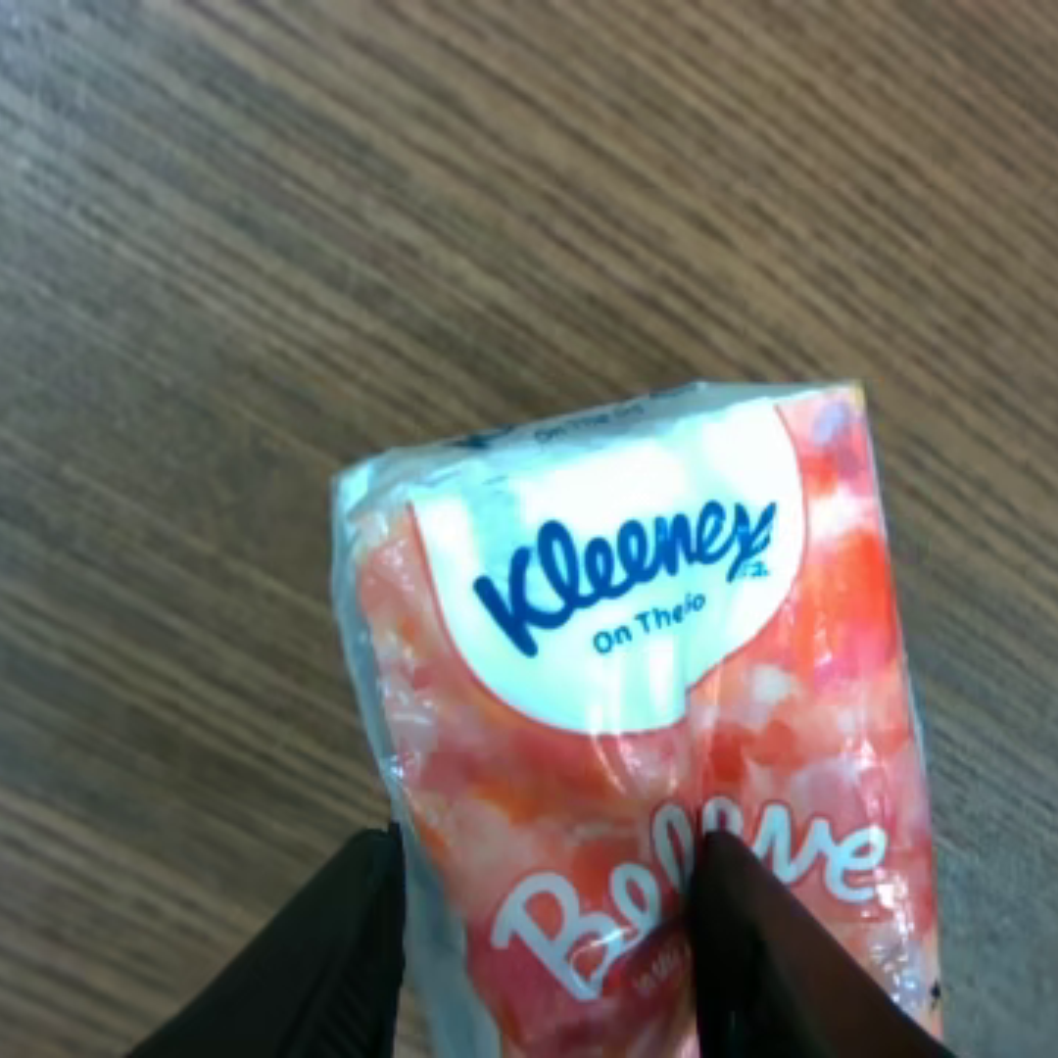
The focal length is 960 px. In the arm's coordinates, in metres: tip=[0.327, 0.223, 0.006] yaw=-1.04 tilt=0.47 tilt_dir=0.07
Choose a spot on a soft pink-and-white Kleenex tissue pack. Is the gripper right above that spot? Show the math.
Soft pink-and-white Kleenex tissue pack: pixel (642, 706)
Spot straight below the gripper: (543, 877)
Offset right in the image ≈ 0.006 m
Offset up in the image ≈ 0.020 m
Image right, in the arm's axes = (cos(yaw), sin(yaw)) = (cos(-1.04), sin(-1.04)) = (0.506, -0.862)
Image up, in the arm's axes = (-sin(yaw), cos(yaw)) = (0.862, 0.506)
Move = offset right × image right + offset up × image up = 0.006 × (0.506, -0.862) + 0.020 × (0.862, 0.506) = (0.020, 0.005) m
New position = tip + move = (0.327, 0.223) + (0.020, 0.005) = (0.347, 0.228) m
Length of the move = √(0.020² + 0.005²) = 0.021 m
Lined up (within 0.02 m)? 0.021 ≥ 0.02, so no
